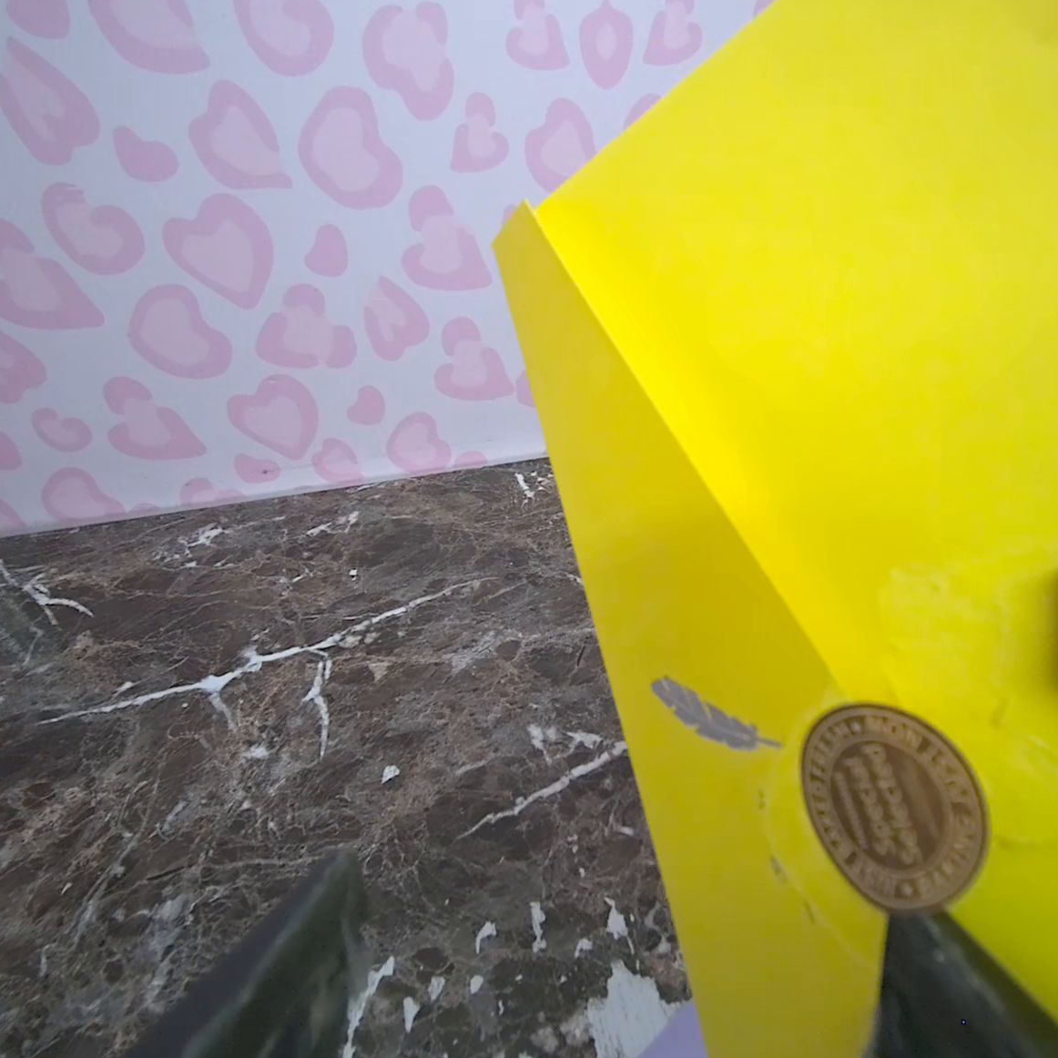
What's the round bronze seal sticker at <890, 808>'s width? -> Around 2.1cm across.
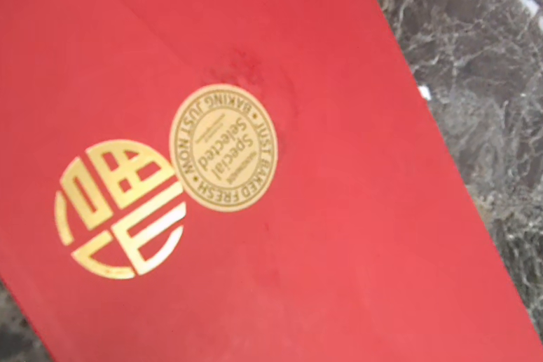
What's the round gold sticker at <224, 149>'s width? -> Around 2.4cm across.
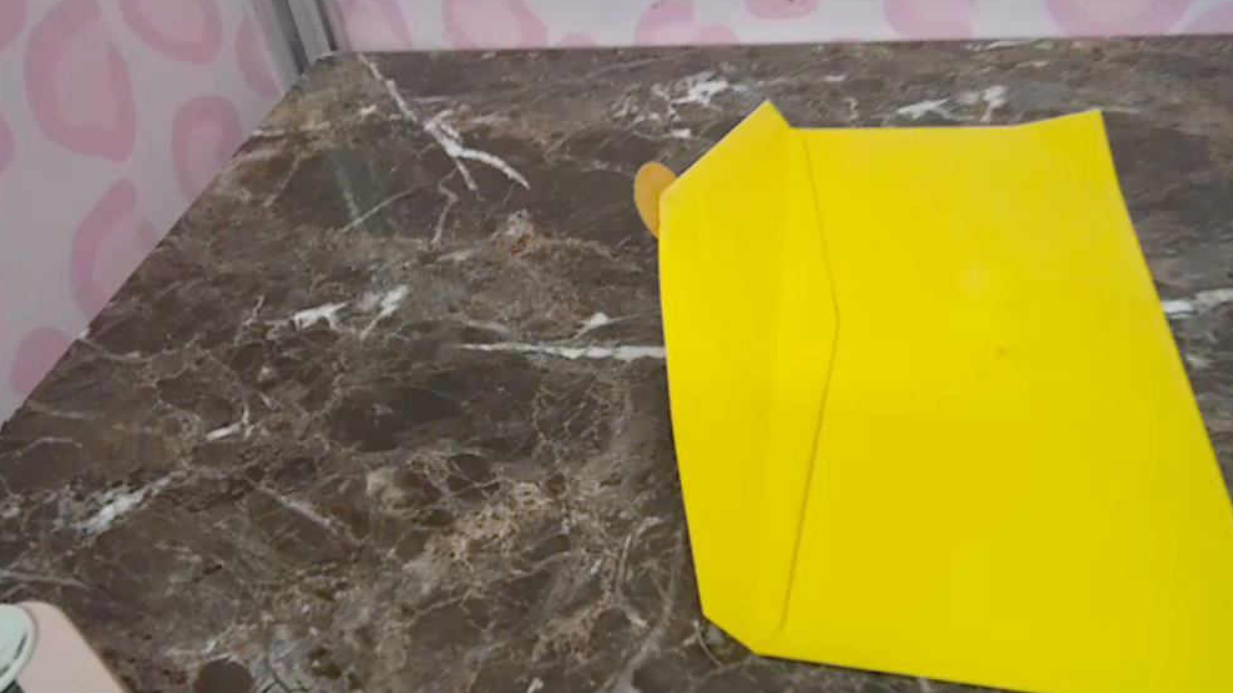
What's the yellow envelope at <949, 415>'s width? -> Around 14.2cm across.
